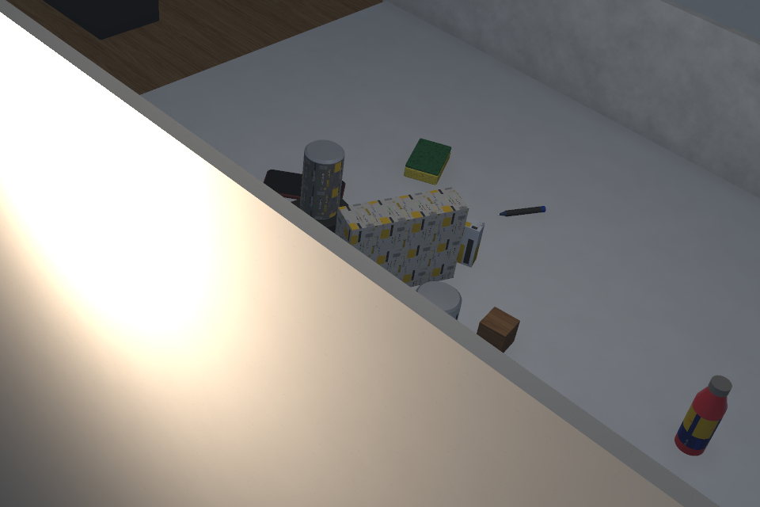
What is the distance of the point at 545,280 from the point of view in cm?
168.9

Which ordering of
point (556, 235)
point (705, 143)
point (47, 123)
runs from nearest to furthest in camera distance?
point (47, 123)
point (556, 235)
point (705, 143)

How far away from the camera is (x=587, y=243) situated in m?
1.783

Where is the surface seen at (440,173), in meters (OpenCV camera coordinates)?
(0.120, -0.159, 1.872)

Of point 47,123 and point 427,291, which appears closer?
point 47,123

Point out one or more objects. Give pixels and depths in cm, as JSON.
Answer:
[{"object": "marker", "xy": [523, 211], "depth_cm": 181.9}, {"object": "sponge", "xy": [427, 162], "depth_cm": 187.3}]

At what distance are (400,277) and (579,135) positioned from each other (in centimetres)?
68.1

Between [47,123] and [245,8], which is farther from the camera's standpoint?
[245,8]

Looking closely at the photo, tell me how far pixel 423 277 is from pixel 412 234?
0.113m

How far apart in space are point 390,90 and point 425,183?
1.126 feet

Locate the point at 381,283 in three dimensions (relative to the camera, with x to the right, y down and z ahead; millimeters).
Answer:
(2, 25, 810)

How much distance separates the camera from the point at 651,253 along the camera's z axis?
178.2 cm

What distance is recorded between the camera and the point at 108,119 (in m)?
1.011

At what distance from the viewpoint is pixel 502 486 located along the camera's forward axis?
0.807 meters

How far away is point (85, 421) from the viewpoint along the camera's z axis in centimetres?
148.7

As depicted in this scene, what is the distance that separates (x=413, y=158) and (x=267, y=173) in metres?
0.290

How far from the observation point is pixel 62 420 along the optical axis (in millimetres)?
1565

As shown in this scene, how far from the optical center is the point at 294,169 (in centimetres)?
185.1
